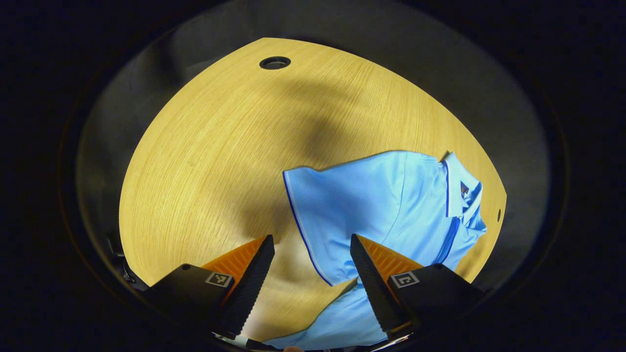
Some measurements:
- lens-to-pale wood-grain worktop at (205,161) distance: 17.6 centimetres
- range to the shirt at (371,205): 18.8 centimetres
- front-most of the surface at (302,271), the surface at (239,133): the surface at (302,271)
